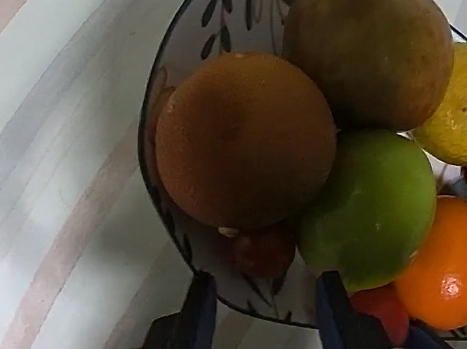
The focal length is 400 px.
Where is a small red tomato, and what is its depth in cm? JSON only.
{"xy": [265, 251], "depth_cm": 13.9}
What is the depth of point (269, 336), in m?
0.176
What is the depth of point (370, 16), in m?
0.117
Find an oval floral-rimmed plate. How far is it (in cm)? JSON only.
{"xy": [236, 8], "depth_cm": 14.7}
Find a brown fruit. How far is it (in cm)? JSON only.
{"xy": [247, 131], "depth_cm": 10.1}
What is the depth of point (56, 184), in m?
0.140
